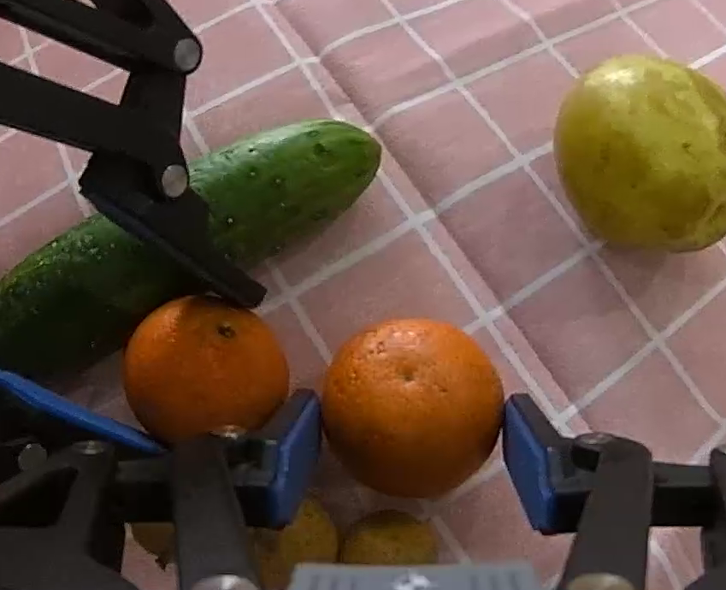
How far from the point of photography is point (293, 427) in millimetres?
126

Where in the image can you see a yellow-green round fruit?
[653,151]

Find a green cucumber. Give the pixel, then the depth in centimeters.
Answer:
(82,284), 16.6 centimeters

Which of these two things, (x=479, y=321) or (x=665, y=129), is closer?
(x=665, y=129)

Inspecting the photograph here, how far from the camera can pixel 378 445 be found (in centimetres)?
13.8

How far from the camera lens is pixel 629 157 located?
0.167 meters

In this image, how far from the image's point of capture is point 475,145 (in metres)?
0.223

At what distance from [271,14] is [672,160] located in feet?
0.557

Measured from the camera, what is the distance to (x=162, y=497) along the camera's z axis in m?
0.096

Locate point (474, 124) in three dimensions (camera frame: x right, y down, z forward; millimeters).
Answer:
(40, -63, 227)

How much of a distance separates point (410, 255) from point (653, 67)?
0.098m

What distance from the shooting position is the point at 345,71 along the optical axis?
0.234m

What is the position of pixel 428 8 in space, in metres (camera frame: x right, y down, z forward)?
(0.026, -0.120, 0.248)

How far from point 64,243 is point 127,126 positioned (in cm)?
6.4

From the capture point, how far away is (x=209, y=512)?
8.1 cm

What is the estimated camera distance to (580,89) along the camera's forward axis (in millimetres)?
185

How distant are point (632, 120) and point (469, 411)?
9.6 centimetres

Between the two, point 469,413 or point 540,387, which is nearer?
point 469,413

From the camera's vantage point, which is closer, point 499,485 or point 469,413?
point 469,413
